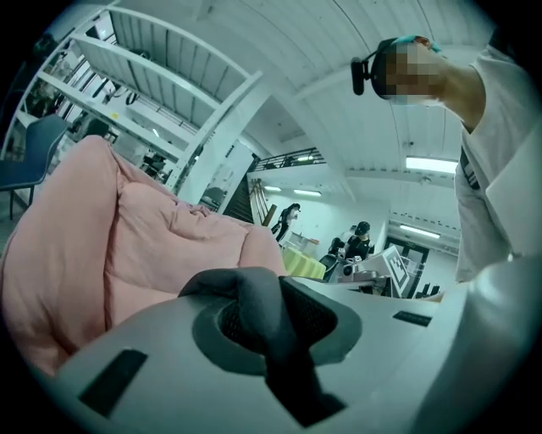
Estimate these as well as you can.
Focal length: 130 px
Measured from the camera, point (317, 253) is 12.3 ft away.
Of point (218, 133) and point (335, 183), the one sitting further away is point (335, 183).
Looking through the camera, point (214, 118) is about 2.3 ft away.
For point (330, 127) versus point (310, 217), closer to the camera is point (330, 127).
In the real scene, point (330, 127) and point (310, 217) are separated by 9.9 ft, point to point.
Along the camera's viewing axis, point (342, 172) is 8.9 ft out.
